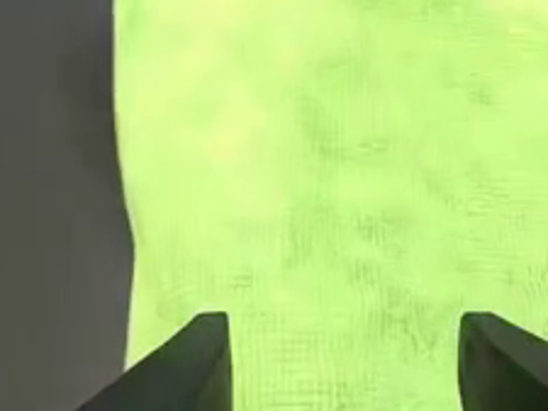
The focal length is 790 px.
- camera depth of pixel (252, 234): 18.4 cm
- depth of pixel (500, 229): 19.5 cm
- pixel (96, 239) behind pixel (305, 327) (depth): 4.1 cm
- distant one of pixel (361, 334), pixel (437, 15): pixel (437, 15)
- pixel (252, 132) z distance from camera: 19.3 cm
- pixel (252, 234)–pixel (361, 334) distance: 3.4 cm
